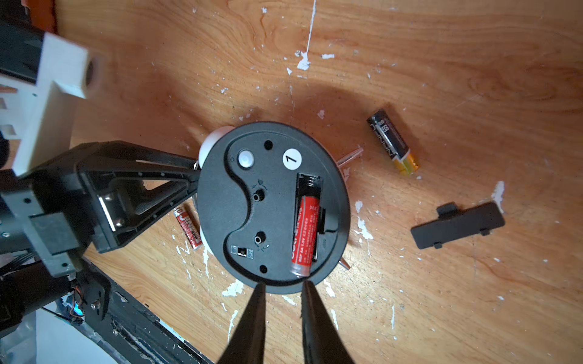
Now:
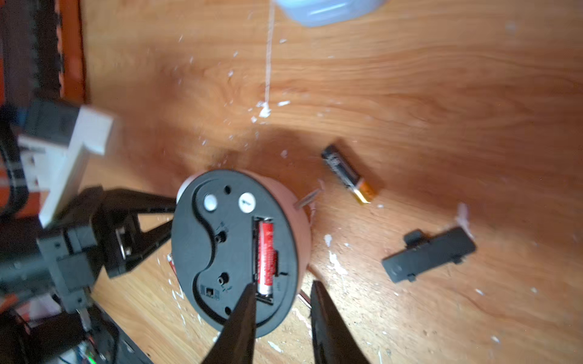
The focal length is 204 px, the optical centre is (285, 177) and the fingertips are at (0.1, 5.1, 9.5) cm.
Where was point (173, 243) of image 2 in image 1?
[198, 201]
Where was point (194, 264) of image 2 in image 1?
[226, 223]
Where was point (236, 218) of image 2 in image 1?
[278, 175]
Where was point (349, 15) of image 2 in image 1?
out of view
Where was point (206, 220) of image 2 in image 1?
[241, 177]
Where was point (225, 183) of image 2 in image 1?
[265, 138]
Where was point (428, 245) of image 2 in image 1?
[460, 218]
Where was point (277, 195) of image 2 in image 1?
[328, 152]
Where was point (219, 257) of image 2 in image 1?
[255, 217]
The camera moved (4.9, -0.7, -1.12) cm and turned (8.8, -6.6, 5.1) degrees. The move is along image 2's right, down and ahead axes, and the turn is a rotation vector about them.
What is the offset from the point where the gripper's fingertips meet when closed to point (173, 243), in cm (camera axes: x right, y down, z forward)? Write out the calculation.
In image 1: (198, 201)
Lens distortion: small
Without the rotation = (198, 201) rotated by (-8.8, 6.6, -5.1) degrees = (226, 239)
Parallax in x = 226 - 173 = 53 px
Pixels from centre = 226 - 285 = -59 px
Depth = (focal length * move right - pixels from centre * move ahead) / parallax = (204 * 4.9 - (-59) * (-1.12)) / 53 = (999.6 - 66.08) / 53 = 933.52 / 53 = 17.6 cm
Right of the camera ≈ -9.6 cm
Down from the camera ≈ 5.3 cm
Offset = (right, down, depth) - fingertips = (-9.6, 5.3, 17.6) - (0.1, 5.1, 9.5) = (-9.7, 0.2, 8.1) cm
Between the fingers? no
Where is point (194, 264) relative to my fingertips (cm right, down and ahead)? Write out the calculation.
In image 1: (226, 223)
Lens distortion: small
Without the rotation = (226, 223) rotated by (-8.8, 6.6, -5.1) degrees = (254, 260)
Parallax in x = 254 - 194 = 60 px
Pixels from centre = 254 - 285 = -31 px
Depth = (focal length * move right - pixels from centre * move ahead) / parallax = (204 * 4.9 - (-31) * (-1.12)) / 60 = (999.6 - 34.72) / 60 = 964.88 / 60 = 16.1 cm
Right of the camera ≈ -7.1 cm
Down from the camera ≈ 6.4 cm
Offset = (right, down, depth) - fingertips = (-7.1, 6.4, 16.1) - (0.1, 5.1, 9.5) = (-7.2, 1.3, 6.6) cm
Between the fingers? no
